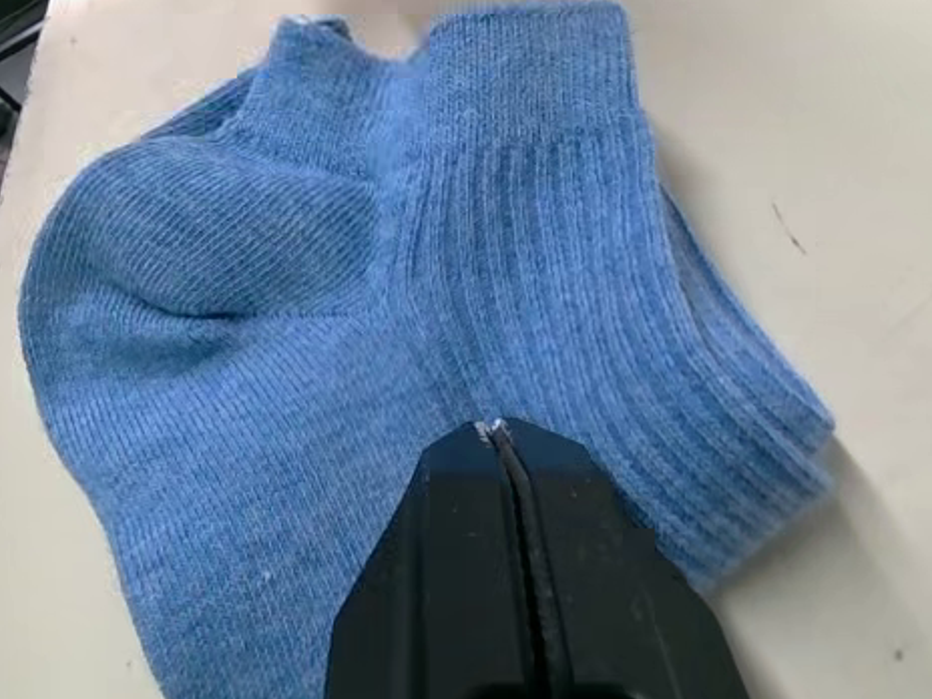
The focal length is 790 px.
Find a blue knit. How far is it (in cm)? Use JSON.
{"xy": [360, 256], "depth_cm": 12.1}
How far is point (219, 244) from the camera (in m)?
0.12
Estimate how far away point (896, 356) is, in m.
0.10
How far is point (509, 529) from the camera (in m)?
0.07
